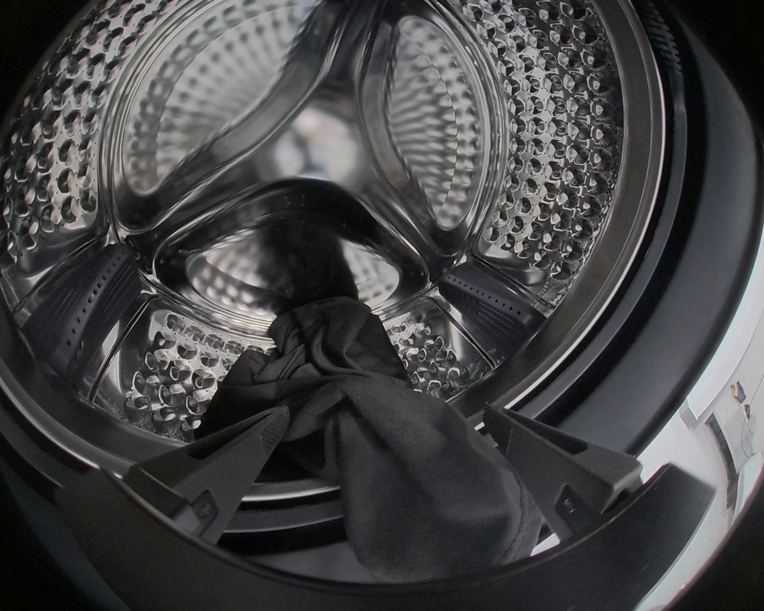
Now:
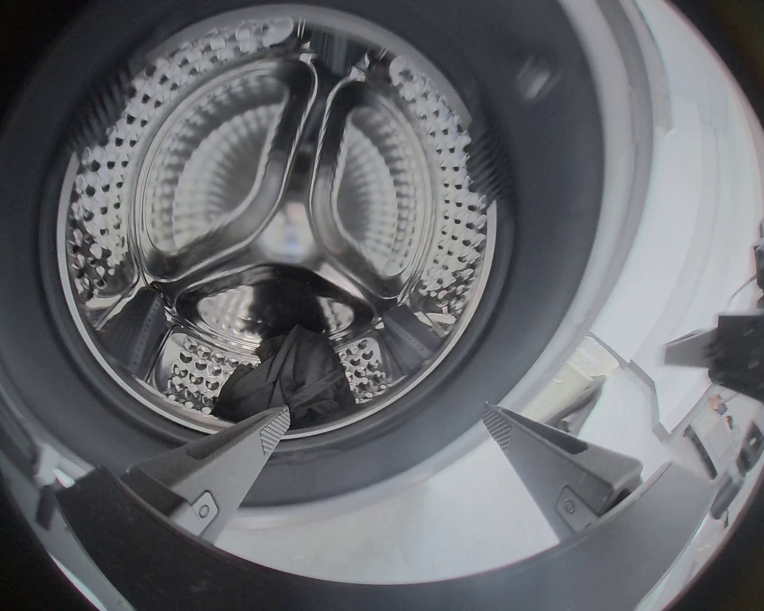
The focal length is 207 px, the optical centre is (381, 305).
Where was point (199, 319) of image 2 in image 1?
[189, 287]
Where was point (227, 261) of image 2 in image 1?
[226, 187]
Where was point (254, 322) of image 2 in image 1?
[266, 290]
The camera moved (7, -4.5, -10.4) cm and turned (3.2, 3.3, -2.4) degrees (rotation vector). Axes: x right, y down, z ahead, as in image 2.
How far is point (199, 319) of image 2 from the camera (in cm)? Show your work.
Match in image 1: (189, 287)
Lens distortion: too large to triangulate
Estimated depth ≈ 28.5 cm
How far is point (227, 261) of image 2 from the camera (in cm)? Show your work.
Match in image 1: (226, 187)
Lens distortion: too large to triangulate
Estimated depth ≈ 25.4 cm
